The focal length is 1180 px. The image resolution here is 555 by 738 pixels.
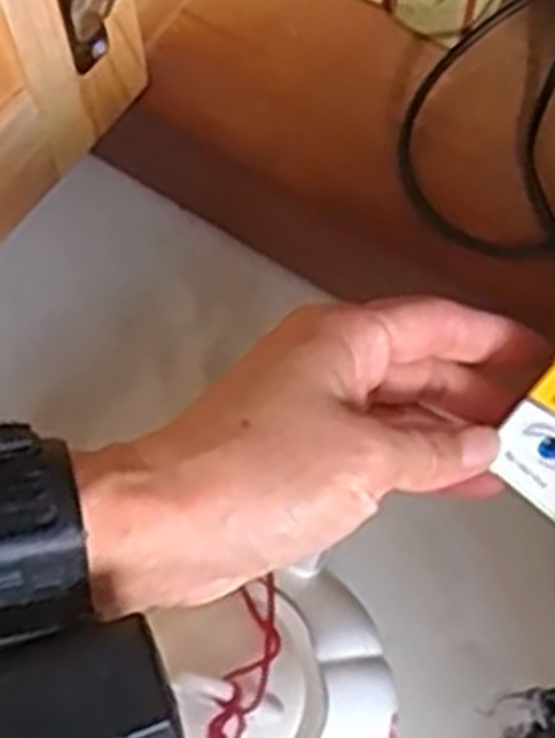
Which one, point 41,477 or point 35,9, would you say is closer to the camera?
point 41,477

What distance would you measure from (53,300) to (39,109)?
0.444ft

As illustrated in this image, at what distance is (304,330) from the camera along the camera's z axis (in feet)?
1.10

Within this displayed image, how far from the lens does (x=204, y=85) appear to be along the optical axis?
549mm

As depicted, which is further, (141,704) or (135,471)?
(135,471)

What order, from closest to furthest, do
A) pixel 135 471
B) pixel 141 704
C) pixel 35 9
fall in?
pixel 141 704, pixel 135 471, pixel 35 9

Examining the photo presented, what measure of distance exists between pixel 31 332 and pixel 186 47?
15.7 centimetres

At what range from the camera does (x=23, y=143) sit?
479mm

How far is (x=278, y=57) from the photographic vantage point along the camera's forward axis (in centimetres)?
54.8

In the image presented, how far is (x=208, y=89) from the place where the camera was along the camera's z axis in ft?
1.80

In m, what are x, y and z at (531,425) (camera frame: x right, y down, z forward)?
(0.077, 0.017, 0.357)

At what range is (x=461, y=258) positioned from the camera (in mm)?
519

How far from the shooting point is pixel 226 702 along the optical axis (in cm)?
39.4

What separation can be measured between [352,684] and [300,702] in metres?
0.04

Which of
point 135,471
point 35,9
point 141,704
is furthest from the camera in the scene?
point 35,9

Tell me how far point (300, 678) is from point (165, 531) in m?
0.14

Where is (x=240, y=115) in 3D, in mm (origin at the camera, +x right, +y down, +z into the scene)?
(-17, -117, 544)

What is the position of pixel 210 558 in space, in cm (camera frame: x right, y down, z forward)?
(-1.7, 4.9, 30.7)

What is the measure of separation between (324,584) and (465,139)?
0.695 ft

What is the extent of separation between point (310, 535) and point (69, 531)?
63mm

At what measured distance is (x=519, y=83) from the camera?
541 mm

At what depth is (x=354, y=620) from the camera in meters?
0.48
